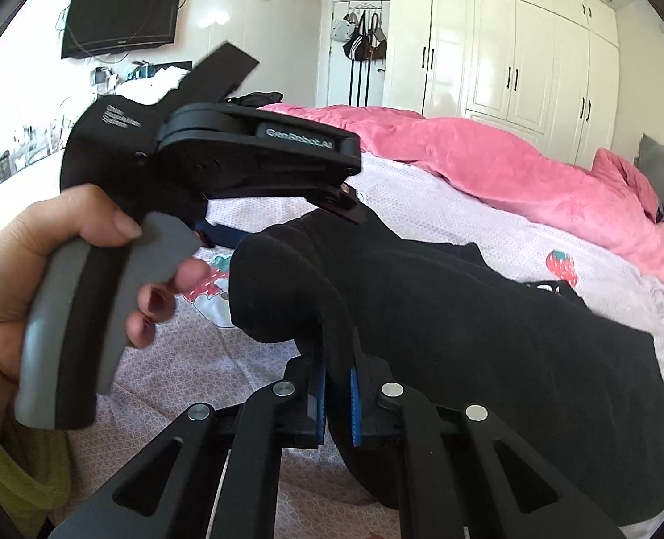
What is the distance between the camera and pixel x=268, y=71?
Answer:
209.1 centimetres.
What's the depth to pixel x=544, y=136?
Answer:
172.6 centimetres.
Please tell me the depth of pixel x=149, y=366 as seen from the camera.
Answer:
14.3 centimetres.
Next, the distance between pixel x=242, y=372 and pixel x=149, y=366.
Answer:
6.6 centimetres.
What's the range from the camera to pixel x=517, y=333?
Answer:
17.0 centimetres.
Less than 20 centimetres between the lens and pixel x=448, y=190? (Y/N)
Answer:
N.
